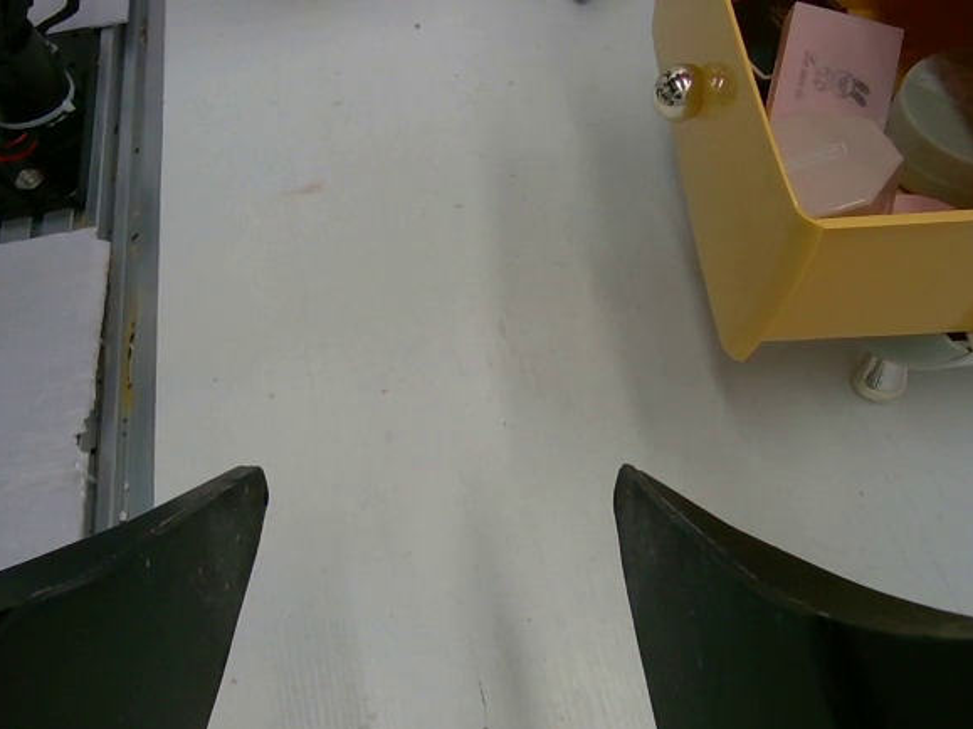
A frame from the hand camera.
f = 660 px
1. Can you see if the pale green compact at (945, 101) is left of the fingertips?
No
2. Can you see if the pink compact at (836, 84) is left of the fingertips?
No
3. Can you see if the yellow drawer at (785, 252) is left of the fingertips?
No
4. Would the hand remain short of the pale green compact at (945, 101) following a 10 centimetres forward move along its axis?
Yes
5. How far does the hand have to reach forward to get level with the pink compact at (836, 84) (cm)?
22 centimetres more.
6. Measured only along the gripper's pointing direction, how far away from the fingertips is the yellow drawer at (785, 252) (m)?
That'd be 0.09 metres.
